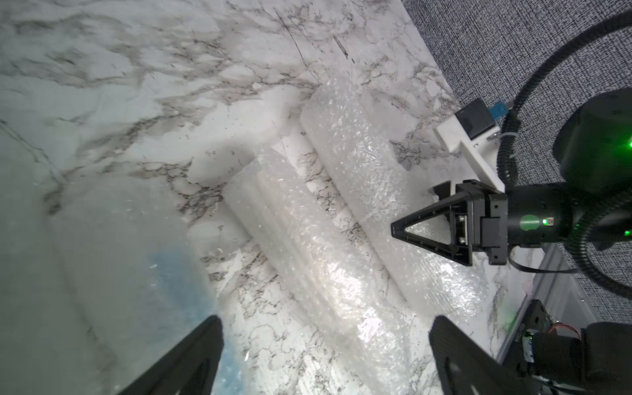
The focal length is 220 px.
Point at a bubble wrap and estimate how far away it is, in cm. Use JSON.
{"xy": [323, 269], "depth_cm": 19.6}
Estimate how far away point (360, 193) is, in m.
0.279
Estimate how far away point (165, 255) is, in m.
0.161
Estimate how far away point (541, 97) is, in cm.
47.2
